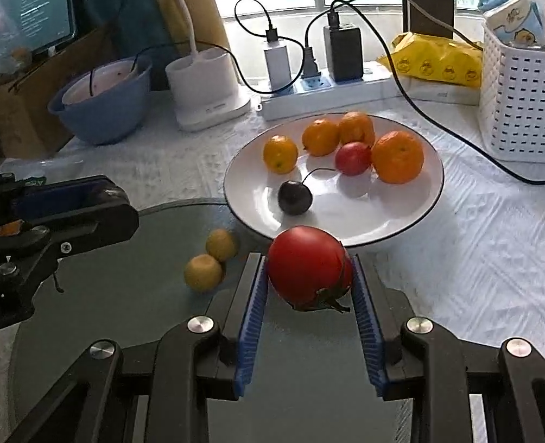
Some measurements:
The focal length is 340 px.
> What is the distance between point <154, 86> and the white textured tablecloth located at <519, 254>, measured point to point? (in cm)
It comes to 56.6 cm.
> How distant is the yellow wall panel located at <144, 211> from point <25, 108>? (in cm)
I don't see a yellow wall panel.
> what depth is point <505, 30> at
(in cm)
19.8 cm.
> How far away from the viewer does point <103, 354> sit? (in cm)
Estimated at 7.2 cm.
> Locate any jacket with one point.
I can't tell, because I don't see any jacket.
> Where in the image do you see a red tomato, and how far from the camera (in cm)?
<309, 266>, 11.3 cm
